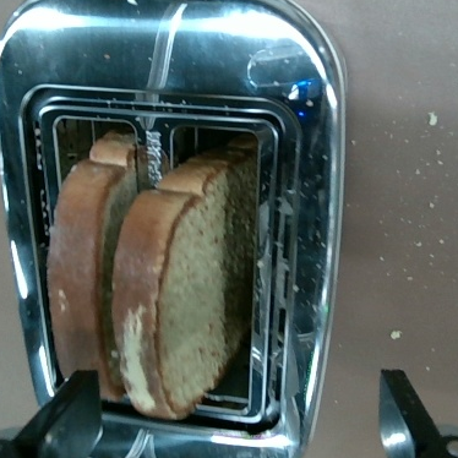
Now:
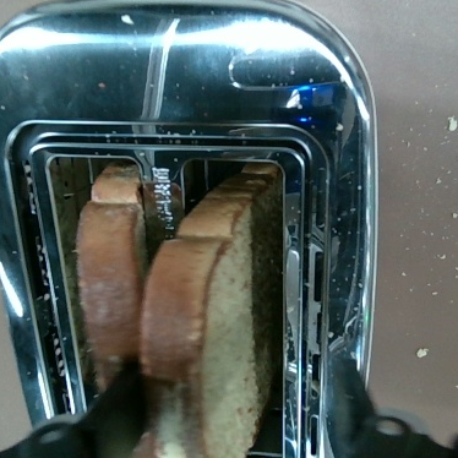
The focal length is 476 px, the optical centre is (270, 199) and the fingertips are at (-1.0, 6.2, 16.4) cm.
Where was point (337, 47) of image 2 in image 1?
[314, 38]
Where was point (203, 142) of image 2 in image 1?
[192, 111]
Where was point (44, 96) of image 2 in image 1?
[57, 63]
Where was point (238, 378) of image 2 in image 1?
[202, 321]
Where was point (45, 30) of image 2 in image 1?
[61, 6]
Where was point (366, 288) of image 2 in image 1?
[328, 248]
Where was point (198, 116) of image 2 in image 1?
[189, 88]
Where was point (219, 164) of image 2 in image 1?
[206, 134]
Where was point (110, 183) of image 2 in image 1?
[107, 146]
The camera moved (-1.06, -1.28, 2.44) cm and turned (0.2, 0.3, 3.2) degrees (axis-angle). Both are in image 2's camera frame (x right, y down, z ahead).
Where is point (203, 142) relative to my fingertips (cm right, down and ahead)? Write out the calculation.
Same point in image 1: (192, 111)
Lens distortion: small
Without the rotation = (192, 111) rotated by (-0.2, -0.3, -3.2) degrees = (185, 117)
Shift in y = 117 - 142 = -25 px
Pixels from centre = 117 - 199 = -82 px
Depth = (focal length * move down - pixels from centre * move ahead) / shift = (476 * (-1.28) - (-82) * 2.44) / (-25) = (-609.28 - (-200.08)) / (-25) = -409.2 / (-25) = 16.4 cm
Right of the camera = (x - centre x) * depth / focal length = (203 - 270) * 16.4 / 476 = -2.3 cm
Down from the camera = (y - centre y) * depth / focal length = (142 - 199) * 16.4 / 476 = -2.0 cm
Offset = (right, down, depth) - fingertips = (-2.3, -2.0, 16.4) - (-1.0, 6.2, 16.4) = (-1.3, -8.2, 0.0) cm
Would the fingertips close on that exact spot? no
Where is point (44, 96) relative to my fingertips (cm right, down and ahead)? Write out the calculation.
Same point in image 1: (57, 63)
Lens distortion: small
Without the rotation = (57, 63) rotated by (-0.2, -0.3, -3.2) degrees = (47, 77)
Shift in y = 77 - 96 = -19 px
Pixels from centre = 77 - 199 = -122 px
Depth = (focal length * move down - pixels from centre * move ahead) / shift = (476 * (-1.28) - (-122) * 2.44) / (-19) = (-609.28 - (-297.68)) / (-19) = -311.6 / (-19) = 16.4 cm
Right of the camera = (x - centre x) * depth / focal length = (44 - 270) * 16.4 / 476 = -7.8 cm
Down from the camera = (y - centre y) * depth / focal length = (96 - 199) * 16.4 / 476 = -3.5 cm
Offset = (right, down, depth) - fingertips = (-7.8, -3.5, 16.4) - (-1.0, 6.2, 16.4) = (-6.8, -9.7, 0.0) cm
Would the fingertips close on that exact spot? no
